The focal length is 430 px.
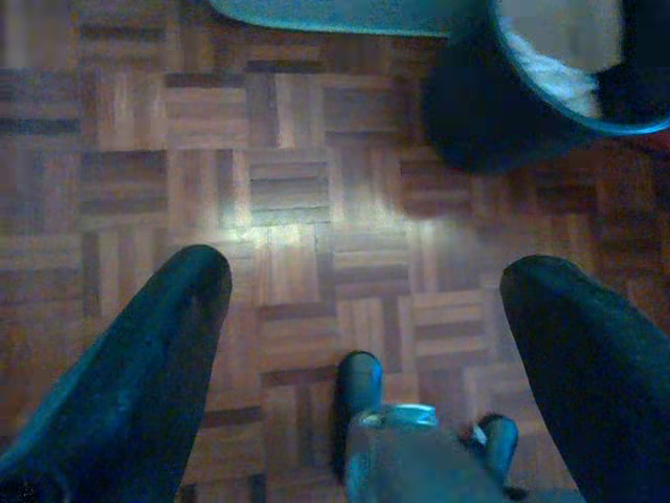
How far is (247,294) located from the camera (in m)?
0.637

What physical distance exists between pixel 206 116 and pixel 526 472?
755mm

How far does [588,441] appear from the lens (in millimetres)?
71

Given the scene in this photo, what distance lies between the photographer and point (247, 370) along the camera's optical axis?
2.043ft

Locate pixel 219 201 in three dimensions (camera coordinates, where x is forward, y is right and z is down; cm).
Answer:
(64.9, -18.2, -8.1)

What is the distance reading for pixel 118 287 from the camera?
23.98 inches

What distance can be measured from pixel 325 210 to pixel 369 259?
10.4cm

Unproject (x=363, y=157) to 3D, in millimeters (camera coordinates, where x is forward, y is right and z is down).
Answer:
(693, 41, -158)

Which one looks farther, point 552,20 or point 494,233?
point 494,233

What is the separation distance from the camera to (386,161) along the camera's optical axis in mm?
699

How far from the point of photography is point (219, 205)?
2.126ft

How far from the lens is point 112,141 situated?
633 mm

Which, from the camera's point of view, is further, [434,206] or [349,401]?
[434,206]

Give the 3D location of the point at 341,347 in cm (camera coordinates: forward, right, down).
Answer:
(65.0, 0.4, 14.1)

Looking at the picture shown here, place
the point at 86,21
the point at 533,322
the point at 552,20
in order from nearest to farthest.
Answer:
the point at 533,322
the point at 552,20
the point at 86,21

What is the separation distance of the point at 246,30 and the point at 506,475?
0.802 m

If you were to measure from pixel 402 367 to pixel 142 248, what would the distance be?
1.406ft

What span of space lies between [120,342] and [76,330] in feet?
2.081

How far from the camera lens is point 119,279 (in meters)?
0.611

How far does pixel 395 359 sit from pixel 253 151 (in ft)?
1.289

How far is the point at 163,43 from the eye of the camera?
0.664m

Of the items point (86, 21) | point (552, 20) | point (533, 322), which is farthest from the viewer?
point (86, 21)

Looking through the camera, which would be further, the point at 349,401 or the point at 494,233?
the point at 494,233
